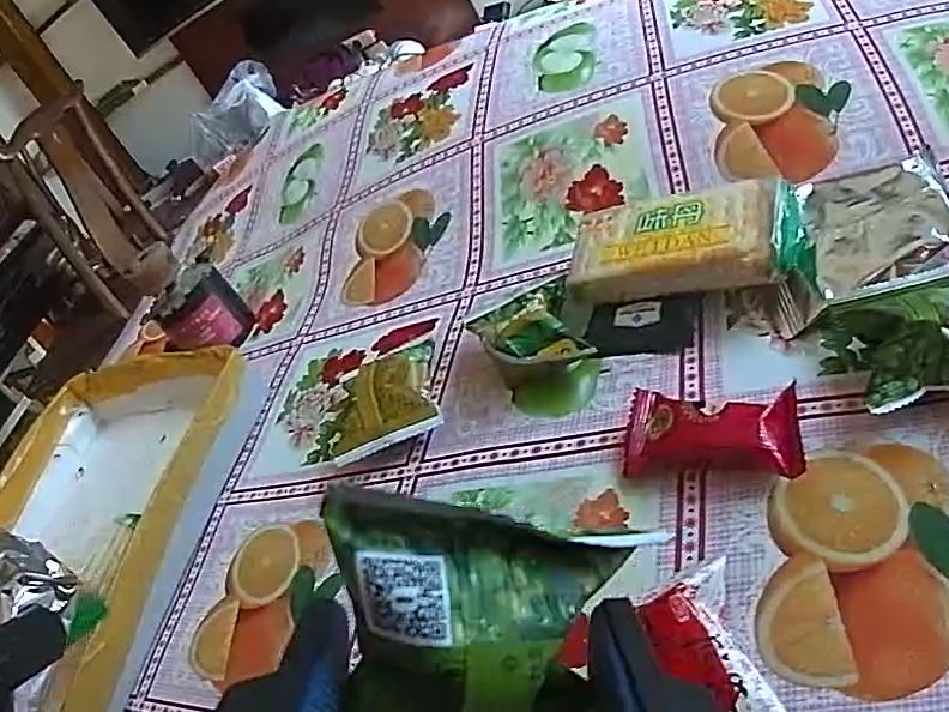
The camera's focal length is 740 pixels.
Scanning the image from left to right, is the QR code near (405, 593) passed before the yellow cracker pack near (676, 241)?
Answer: yes
If we keep only the pixel columns to the right of the yellow cracker pack near (676, 241)'s center, is the QR code near (405, 593)'s center kept?
Answer: no
In a camera frame with z pointing forward, is the z-offset from the QR code near (405, 593) to the yellow cracker pack near (676, 241) negative or positive?
Answer: positive
If you scatter-plot the objects' pixel coordinates on matplotlib's default y-up axes without inverting them, which of the yellow cracker pack near (676, 241) or the QR code near (405, 593) is plotted lower?
Answer: the yellow cracker pack
